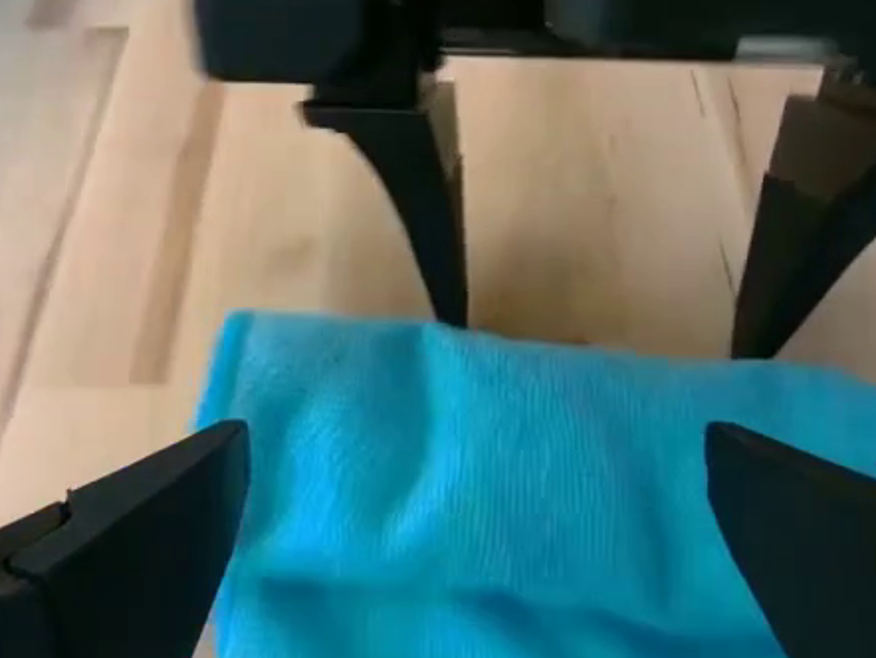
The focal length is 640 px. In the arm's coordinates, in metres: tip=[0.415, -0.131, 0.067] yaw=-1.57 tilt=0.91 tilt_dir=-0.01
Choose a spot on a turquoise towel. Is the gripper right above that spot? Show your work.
Turquoise towel: pixel (482, 548)
Where the gripper would land: (467, 498)
Offset right in the image ~ 0.003 m
Offset up in the image ~ -0.009 m
Image right, in the arm's axes = (cos(yaw), sin(yaw)) = (cos(-1.57), sin(-1.57)) = (0.001, -1.000)
Image up, in the arm's axes = (-sin(yaw), cos(yaw)) = (1.000, 0.001)
Move = offset right * image right + offset up * image up = 0.003 * (0.001, -1.000) + (-0.009) * (1.000, 0.001) = (-0.009, -0.003) m
Goal = tip + move = (0.415, -0.131) + (-0.009, -0.003) = (0.406, -0.134) m
Length of the move = sqrt((-0.009)**2 + (-0.003)**2) = 0.009 m
Lined up (within 0.02 m)? 0.009 < 0.02, so yes
